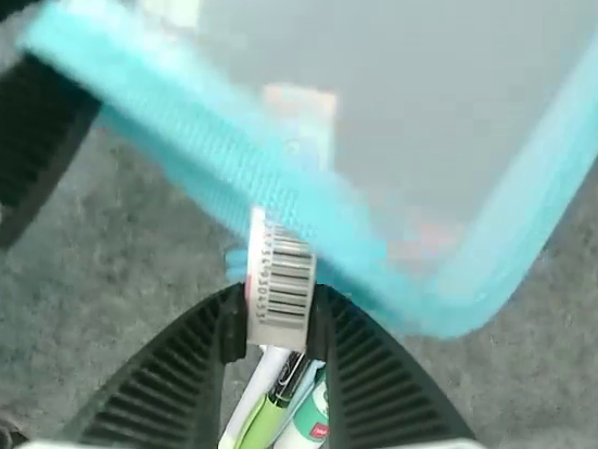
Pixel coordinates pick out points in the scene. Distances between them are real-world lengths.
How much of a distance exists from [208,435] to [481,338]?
7.34 inches

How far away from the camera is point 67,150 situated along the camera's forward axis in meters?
0.120

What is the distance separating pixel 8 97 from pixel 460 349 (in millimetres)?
218

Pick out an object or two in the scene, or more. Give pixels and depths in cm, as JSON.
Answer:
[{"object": "barcode label", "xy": [279, 272], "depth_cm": 12.7}, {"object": "glue stick", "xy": [305, 435], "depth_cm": 24.7}]

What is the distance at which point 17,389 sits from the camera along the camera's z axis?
25.7 centimetres

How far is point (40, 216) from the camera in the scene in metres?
0.227

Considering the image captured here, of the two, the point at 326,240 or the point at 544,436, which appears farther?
the point at 544,436

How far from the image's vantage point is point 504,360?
246 mm

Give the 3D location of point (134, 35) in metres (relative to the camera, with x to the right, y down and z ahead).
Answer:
(-0.042, -0.049, 0.128)

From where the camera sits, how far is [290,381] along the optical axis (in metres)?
0.245

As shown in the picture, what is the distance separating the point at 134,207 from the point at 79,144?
0.339ft

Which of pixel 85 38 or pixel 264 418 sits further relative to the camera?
pixel 264 418

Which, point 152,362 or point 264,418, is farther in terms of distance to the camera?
point 264,418

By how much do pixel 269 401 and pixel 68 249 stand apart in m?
0.121

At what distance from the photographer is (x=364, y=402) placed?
0.092m

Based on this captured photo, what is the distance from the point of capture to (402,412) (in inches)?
3.50

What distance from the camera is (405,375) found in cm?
9.8

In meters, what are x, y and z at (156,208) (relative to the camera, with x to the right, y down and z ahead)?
(-0.065, -0.007, 0.225)
